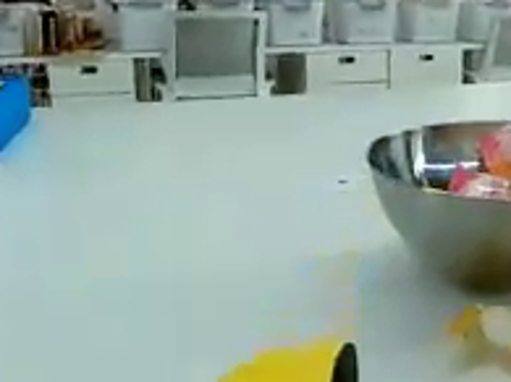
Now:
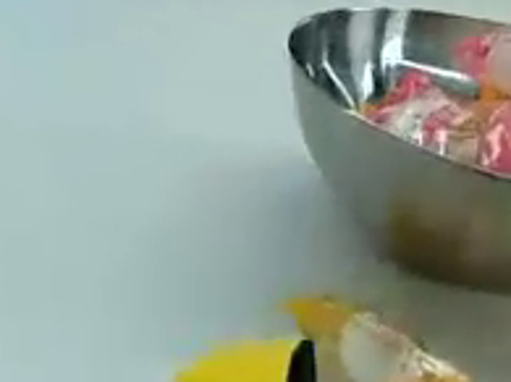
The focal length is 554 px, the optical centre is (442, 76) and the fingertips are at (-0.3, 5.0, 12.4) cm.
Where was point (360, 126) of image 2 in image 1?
[443, 199]
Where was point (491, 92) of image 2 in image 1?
[507, 166]
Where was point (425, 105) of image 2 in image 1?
[482, 179]
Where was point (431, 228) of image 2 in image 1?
[505, 248]
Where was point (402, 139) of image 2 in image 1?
[479, 199]
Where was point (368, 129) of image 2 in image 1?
[450, 199]
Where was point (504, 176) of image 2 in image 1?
out of view
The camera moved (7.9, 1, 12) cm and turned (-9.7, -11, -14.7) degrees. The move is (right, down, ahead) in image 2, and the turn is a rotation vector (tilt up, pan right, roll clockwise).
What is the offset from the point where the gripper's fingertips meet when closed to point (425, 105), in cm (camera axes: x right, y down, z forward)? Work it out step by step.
In image 1: (482, 179)
Lens distortion: small
Without the rotation = (482, 179) rotated by (9.7, 11, 14.7) degrees = (573, 107)
Disparity in x = 573 - 425 = 148 px
Pixels from centre = 573 - 442 = 131 px
Depth = (focal length * move right - pixels from centre * move ahead) / disparity = (554 * 7.9 - 131 * 12) / 148 = (4376.6 - 1572) / 148 = 2804.6 / 148 = 18.9 cm
Right of the camera = (x - centre x) * depth / focal length = (425 - 442) * 18.9 / 554 = -0.6 cm
Down from the camera = (y - centre y) * depth / focal length = (105 - 76) * 18.9 / 554 = 1.0 cm
From the fingertips = (right, down, depth) - fingertips = (-0.6, 1.0, 18.9) - (-0.3, 5.0, 12.4) = (-0.3, -4.0, 6.5) cm
Is that point where the fingertips would close? no
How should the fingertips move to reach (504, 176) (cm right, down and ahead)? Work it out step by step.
In image 1: out of view, so can't triangulate
Depth ~ 14.8 cm
Right of the camera = (x - centre x) * depth / focal length = (504 - 442) * 14.8 / 554 = 1.7 cm
Down from the camera = (y - centre y) * depth / focal length = (176 - 76) * 14.8 / 554 = 2.7 cm
From the fingertips = (right, down, depth) - fingertips = (1.7, 2.7, 14.8) - (-0.3, 5.0, 12.4) = (2.0, -2.3, 2.4) cm
Is that point where the fingertips would close? no
